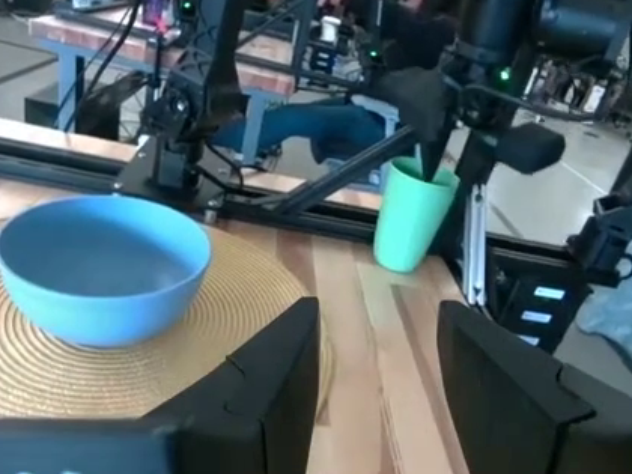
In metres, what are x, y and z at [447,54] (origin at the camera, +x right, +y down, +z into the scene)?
(0.121, -0.168, 0.442)

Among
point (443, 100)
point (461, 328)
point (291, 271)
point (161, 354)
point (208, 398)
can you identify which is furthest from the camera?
point (291, 271)

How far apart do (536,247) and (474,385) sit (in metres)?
0.646

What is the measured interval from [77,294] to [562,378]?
16.11 inches

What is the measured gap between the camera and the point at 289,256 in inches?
22.39

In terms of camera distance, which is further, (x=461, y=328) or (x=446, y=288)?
(x=446, y=288)

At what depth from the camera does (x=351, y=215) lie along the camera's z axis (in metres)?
0.668

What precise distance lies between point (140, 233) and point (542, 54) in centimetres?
38.3

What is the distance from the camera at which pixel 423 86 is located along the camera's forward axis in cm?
46.2

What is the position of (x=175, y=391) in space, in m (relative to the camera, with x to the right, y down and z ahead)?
(-0.102, 0.113, 0.359)

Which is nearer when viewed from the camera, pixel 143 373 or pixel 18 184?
pixel 143 373

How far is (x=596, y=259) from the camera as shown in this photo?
0.640 meters

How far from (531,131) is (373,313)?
0.234m

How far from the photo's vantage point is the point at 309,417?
88mm

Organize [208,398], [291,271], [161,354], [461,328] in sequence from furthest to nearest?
[291,271] → [161,354] → [461,328] → [208,398]

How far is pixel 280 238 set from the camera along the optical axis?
605mm

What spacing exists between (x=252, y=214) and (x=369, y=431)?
0.327 metres

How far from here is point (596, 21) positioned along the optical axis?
367 millimetres

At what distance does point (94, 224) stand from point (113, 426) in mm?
425

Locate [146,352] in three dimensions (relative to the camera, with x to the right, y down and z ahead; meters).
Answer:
(-0.131, 0.090, 0.386)

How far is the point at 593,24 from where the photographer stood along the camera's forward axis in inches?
14.51

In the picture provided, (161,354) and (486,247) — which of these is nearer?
(161,354)

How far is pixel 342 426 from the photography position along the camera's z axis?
1.198 feet
